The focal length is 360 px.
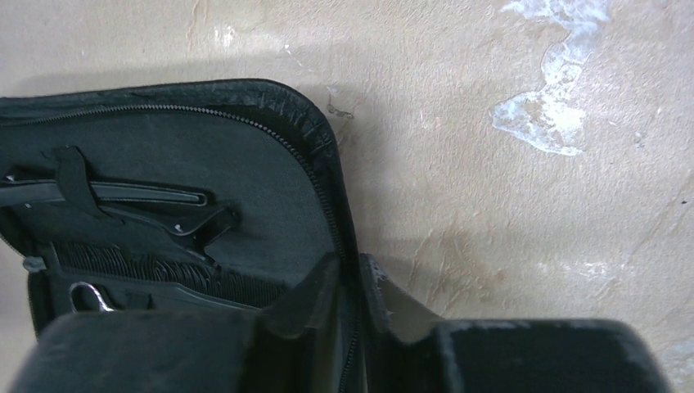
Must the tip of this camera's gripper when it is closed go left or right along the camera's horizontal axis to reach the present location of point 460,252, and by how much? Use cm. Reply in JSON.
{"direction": "right", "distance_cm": 4.6}

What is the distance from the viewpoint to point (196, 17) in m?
0.16

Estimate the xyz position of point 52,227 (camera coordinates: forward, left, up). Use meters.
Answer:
(0.193, 0.166, -0.014)

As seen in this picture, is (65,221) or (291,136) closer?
(291,136)

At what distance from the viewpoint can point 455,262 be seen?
147 mm

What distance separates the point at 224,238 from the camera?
0.16 meters

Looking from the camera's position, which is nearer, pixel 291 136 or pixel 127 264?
pixel 291 136

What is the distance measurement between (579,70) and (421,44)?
2.18 inches

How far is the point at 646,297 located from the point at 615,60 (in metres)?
0.09

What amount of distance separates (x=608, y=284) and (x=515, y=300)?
33 millimetres

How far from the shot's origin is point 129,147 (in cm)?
15.6

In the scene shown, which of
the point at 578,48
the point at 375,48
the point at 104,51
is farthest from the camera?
the point at 104,51

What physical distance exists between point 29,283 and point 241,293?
14.5cm

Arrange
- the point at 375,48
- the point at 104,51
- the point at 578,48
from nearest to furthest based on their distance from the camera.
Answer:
the point at 578,48
the point at 375,48
the point at 104,51

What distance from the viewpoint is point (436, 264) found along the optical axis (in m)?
0.15

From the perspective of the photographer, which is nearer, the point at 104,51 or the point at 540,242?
the point at 540,242

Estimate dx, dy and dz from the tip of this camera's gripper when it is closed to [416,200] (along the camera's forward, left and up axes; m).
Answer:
(-0.001, -0.028, 0.027)

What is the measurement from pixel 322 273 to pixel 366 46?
0.09 metres

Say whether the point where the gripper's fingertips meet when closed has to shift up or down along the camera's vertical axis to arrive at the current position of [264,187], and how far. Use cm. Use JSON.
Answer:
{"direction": "up", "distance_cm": 3.2}

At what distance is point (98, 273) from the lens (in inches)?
7.67

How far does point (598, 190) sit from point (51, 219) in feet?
0.85

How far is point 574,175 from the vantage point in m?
0.13

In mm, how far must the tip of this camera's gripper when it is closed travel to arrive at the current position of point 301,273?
23

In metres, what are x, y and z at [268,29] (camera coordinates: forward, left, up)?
(0.152, 0.037, 0.074)

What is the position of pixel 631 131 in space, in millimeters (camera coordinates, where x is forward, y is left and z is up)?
(120, -95, 24)

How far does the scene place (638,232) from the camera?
125 mm

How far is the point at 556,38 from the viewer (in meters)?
0.12
